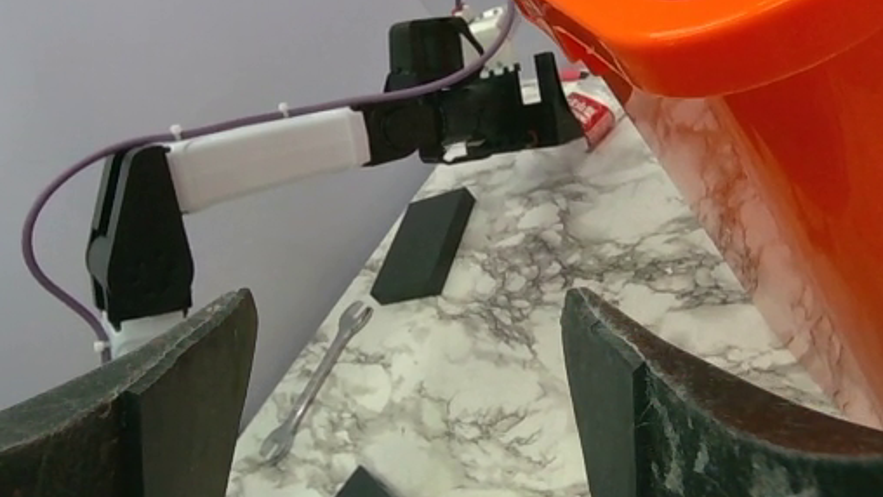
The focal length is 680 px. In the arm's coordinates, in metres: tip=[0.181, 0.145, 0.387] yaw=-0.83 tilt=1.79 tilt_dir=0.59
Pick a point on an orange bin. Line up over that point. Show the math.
Orange bin: at (796, 66)
Going straight down, the gripper lands: below the image
Error right in the image ≈ 0.096 m
Error up in the image ≈ 0.030 m
Image right, in the arm's axes = (cos(yaw), sin(yaw)) = (cos(-0.83), sin(-0.83)) = (0.675, -0.738)
Image up, in the arm's axes = (-sin(yaw), cos(yaw)) = (0.738, 0.675)
Move = error right × image right + error up × image up = 0.096 × (0.675, -0.738) + 0.030 × (0.738, 0.675) = (0.087, -0.051) m
New position = tip + move = (0.181, 0.145) + (0.087, -0.051) = (0.268, 0.094) m
Distance to move = √(0.087² + (-0.051)²) = 0.101 m
Lined up before the move (within 0.02 m)? 0.101 ≥ 0.02, so no
